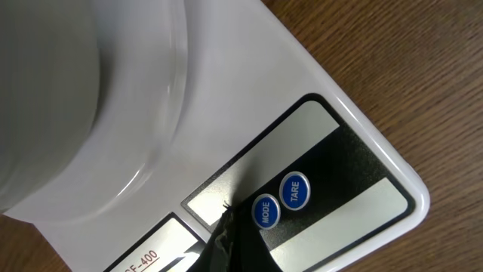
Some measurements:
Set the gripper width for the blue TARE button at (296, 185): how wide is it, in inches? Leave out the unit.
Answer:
0.4
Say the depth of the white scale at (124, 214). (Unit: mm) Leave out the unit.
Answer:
108
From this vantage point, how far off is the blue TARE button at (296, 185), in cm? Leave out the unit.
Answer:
8.8
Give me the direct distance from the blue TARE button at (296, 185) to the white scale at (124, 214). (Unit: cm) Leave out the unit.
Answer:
7.6
